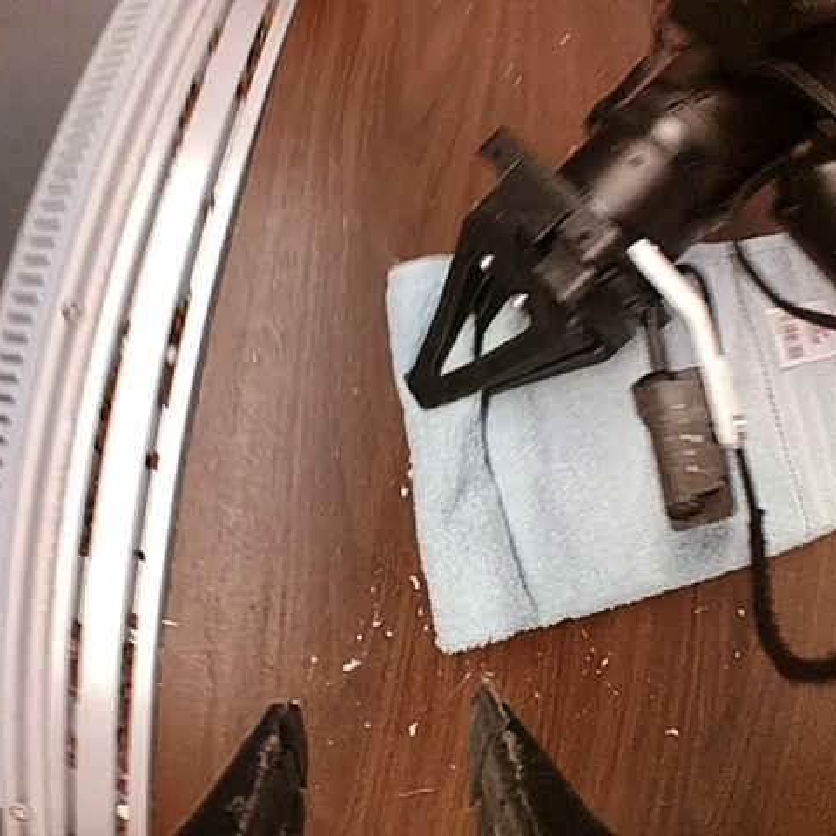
Prompt: Is the barcode tag at x=802, y=343 more or less of a hazard to an arm working on the right side of the view than to one on the left?
Response: More

Prompt: Suppose the barcode tag at x=802, y=343 gets bumped rightward in the photo. Does that move it toward the centre?
Response: No

